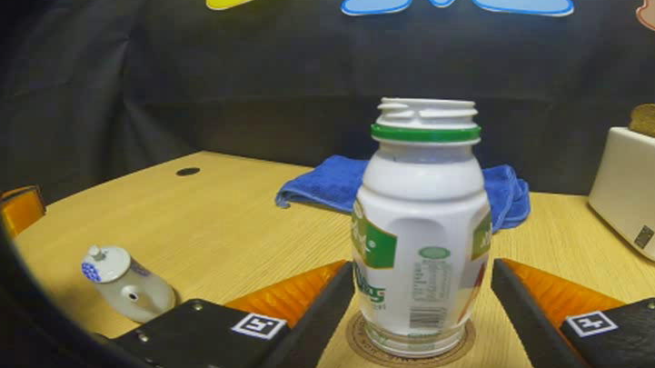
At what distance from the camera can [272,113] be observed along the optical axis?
598 millimetres

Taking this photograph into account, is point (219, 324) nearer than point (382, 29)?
Yes

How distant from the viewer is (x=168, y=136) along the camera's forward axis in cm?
83.2

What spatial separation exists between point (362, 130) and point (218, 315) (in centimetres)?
46.3

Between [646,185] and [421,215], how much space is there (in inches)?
10.77

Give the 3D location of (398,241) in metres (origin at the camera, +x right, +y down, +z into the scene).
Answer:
(0.025, 0.023, 0.103)

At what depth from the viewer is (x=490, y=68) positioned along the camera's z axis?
36.3 cm

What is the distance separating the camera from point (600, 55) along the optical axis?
0.850 ft

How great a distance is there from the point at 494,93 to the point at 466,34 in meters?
0.112

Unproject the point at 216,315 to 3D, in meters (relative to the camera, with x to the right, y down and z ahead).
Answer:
(-0.040, 0.048, 0.086)

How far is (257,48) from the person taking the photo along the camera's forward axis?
21.61 inches

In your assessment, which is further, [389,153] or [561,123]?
[561,123]

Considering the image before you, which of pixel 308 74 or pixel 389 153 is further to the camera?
pixel 308 74

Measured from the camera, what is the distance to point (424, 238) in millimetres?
98

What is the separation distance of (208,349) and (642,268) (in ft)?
1.084

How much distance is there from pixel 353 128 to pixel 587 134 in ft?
1.289

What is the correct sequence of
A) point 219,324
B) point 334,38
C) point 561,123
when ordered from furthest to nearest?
1. point 334,38
2. point 561,123
3. point 219,324

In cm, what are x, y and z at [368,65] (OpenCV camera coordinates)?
(5.8, -22.2, 46.0)

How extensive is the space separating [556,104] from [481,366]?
1.351 ft

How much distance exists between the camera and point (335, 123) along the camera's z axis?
535 millimetres

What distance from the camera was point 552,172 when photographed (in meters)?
0.370

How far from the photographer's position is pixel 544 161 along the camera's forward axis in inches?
14.63

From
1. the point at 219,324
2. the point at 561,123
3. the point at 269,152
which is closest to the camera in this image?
the point at 219,324
